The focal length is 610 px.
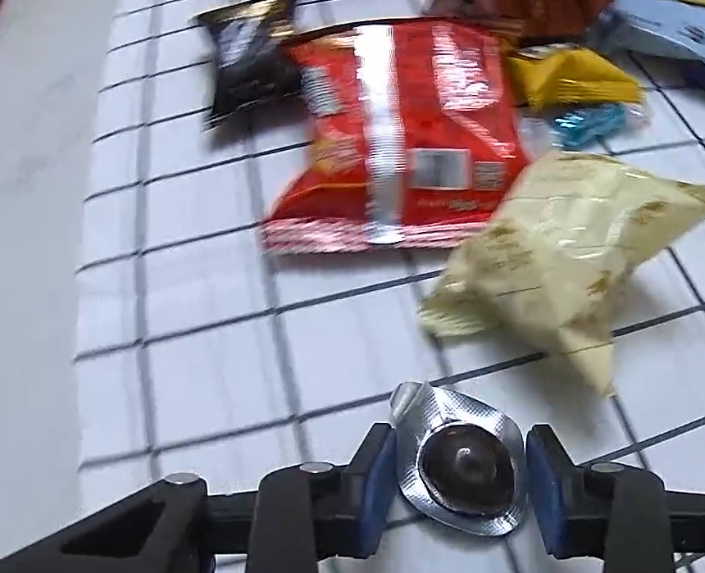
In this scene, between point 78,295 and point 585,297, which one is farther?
point 78,295

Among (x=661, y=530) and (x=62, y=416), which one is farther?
(x=62, y=416)

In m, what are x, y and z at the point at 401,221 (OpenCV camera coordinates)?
(0.017, -0.022, 0.211)

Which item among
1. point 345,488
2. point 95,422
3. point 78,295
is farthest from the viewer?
point 78,295

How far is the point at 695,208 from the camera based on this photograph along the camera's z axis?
0.16m

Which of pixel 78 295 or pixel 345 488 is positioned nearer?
pixel 345 488

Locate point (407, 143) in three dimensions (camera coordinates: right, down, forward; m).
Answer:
(0.018, -0.049, 0.207)

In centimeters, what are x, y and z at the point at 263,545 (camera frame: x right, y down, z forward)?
(-1.3, 3.5, 7.7)

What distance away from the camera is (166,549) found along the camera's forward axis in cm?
7.5

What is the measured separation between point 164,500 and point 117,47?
0.970 ft

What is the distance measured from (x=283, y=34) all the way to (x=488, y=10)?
0.09 m

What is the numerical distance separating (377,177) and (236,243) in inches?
2.30

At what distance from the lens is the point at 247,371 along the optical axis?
0.638 ft

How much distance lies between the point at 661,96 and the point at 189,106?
0.730 ft

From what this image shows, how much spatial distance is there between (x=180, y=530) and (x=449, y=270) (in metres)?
0.13

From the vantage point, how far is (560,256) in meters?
0.16

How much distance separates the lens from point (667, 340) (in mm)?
186

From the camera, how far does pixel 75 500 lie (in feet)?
0.57

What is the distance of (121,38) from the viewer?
31.6 cm

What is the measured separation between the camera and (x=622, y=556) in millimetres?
68

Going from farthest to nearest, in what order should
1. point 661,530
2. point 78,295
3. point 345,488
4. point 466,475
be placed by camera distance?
point 78,295, point 466,475, point 345,488, point 661,530

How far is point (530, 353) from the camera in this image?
0.19 meters

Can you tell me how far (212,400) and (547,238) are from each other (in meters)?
0.11
